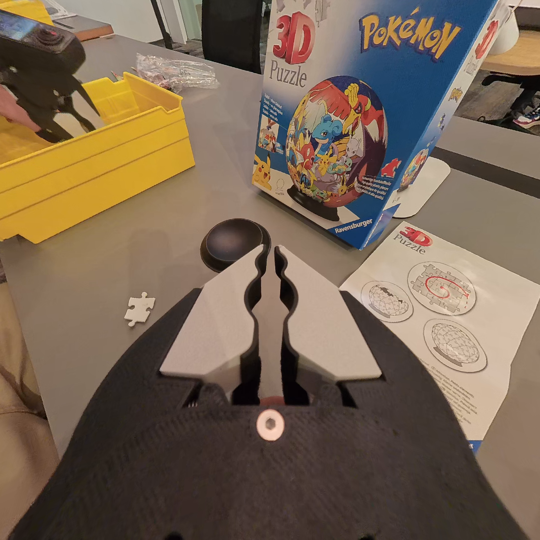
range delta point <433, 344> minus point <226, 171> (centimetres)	-19
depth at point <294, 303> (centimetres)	9
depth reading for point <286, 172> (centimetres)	29
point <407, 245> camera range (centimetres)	27
